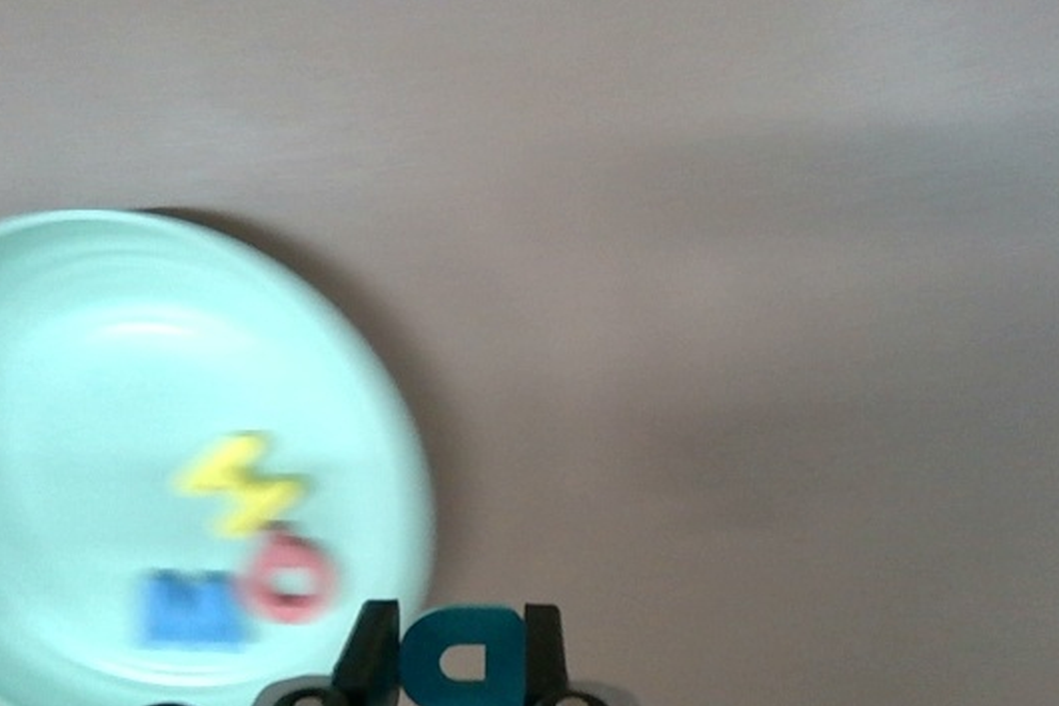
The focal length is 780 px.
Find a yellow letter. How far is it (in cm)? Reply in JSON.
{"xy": [240, 483], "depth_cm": 27.3}
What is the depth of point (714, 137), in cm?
24.7
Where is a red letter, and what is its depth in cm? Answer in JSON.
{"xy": [288, 579], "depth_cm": 28.5}
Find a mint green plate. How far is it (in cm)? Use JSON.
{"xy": [44, 371], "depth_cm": 27.1}
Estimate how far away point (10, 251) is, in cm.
24.9
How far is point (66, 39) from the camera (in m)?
0.248
